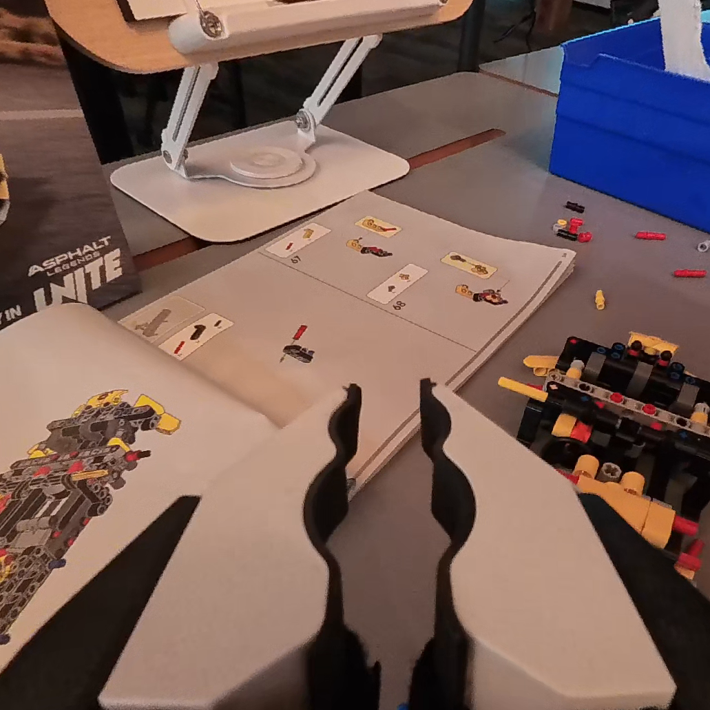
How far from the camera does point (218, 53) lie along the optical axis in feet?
1.206

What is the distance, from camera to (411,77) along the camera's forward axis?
10.187 ft

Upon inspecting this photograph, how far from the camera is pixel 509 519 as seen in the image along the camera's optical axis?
0.278 ft

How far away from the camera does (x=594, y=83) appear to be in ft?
1.573

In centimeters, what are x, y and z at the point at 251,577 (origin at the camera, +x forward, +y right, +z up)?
(7.6, -1.4, -3.2)

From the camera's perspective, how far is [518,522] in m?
0.084

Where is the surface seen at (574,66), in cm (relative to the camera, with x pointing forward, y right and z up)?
(48.7, 18.6, 23.0)

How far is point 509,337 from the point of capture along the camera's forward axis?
34.8cm

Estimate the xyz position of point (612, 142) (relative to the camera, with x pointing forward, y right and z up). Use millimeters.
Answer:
(490, 224, 174)

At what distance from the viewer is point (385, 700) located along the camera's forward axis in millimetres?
182

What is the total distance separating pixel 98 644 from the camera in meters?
0.067

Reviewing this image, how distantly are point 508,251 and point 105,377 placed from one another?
29.2 centimetres

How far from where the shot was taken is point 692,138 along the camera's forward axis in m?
0.439
